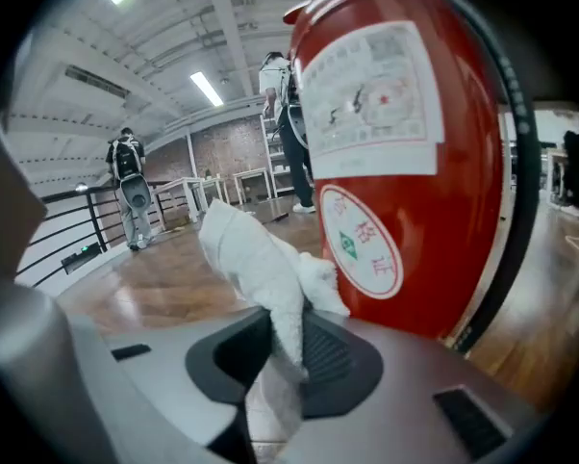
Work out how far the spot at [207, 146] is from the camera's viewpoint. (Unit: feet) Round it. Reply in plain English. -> The camera is separated from the spot at [207, 146] by 11 ft.
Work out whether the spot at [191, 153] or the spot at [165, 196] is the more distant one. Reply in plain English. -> Comparing how far the spot at [191, 153] and the spot at [165, 196] are from the camera, the farther is the spot at [191, 153].
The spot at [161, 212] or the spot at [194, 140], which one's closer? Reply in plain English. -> Measured from the camera, the closer of the spot at [194, 140] and the spot at [161, 212] is the spot at [161, 212].
